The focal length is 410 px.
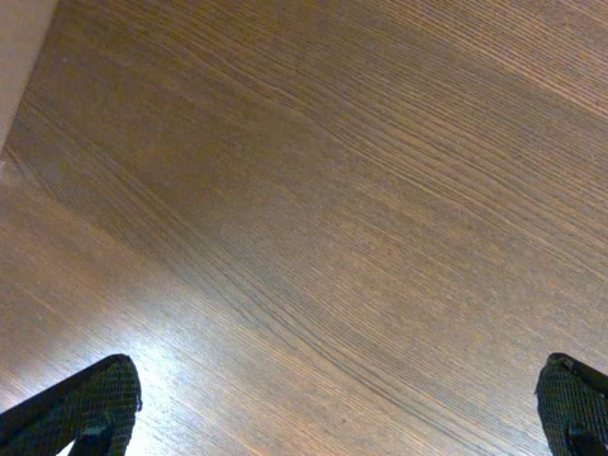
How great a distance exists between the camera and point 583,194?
0.929 ft

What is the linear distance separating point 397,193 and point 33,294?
0.37 metres

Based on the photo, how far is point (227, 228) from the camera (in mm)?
369

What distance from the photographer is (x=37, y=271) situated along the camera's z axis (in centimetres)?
43.2

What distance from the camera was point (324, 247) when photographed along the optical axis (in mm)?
343

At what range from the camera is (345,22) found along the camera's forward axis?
0.33 m

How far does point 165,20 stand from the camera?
1.246ft

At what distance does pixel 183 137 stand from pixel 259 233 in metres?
0.11

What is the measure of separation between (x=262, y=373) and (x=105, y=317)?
0.17 m

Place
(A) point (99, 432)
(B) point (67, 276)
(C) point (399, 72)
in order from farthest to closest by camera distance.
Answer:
(B) point (67, 276)
(C) point (399, 72)
(A) point (99, 432)

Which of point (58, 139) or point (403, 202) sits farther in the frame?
point (58, 139)

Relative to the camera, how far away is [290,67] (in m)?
0.35

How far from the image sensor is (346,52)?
332mm

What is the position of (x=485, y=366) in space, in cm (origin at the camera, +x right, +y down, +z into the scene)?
(14.2, 10.8, 30.8)

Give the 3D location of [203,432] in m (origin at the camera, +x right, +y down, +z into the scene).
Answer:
(-0.091, 0.187, 0.384)

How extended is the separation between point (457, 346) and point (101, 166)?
0.36 m

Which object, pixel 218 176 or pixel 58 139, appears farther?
pixel 58 139

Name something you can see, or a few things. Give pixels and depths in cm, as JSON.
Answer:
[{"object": "table", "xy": [379, 190], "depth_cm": 32.8}]
